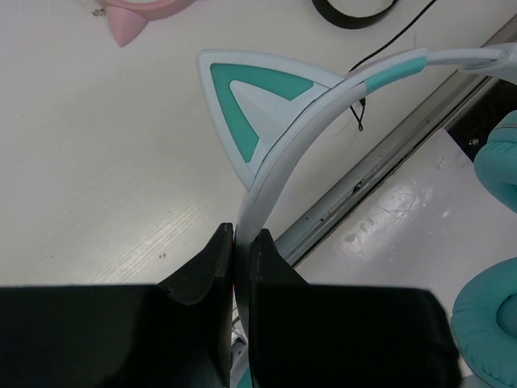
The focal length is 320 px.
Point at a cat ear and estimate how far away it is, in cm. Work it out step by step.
Position in the image: (257, 93)
Endpoints: (200, 53), (287, 128)
Size in pixels = sqrt((287 - 200)^2 + (128 - 53)^2) = 115 px
True size ≈ 4.2 cm
Distance from the camera = focal length * true size / size in pixels = 320 * 4.2 / 115 = 11.7 cm
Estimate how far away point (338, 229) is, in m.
0.432
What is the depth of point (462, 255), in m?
0.449
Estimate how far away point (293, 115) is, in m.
0.118
